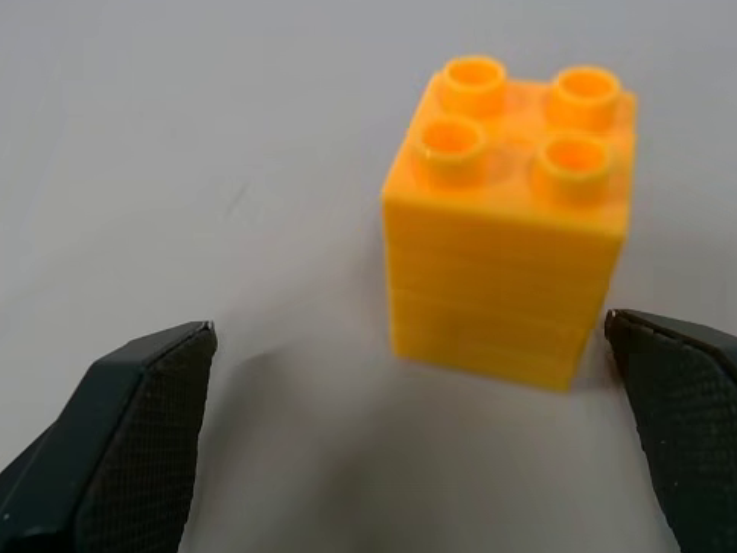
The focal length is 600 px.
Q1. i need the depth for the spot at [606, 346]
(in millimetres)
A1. 104 mm.

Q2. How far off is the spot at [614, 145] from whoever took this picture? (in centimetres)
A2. 8.1 cm.

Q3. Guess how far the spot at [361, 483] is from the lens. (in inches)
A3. 3.6 in.

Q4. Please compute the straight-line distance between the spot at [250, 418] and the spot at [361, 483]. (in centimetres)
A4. 2.2 cm.

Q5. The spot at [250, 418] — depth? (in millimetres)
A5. 99 mm.

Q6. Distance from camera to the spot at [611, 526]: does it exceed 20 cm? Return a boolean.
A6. False

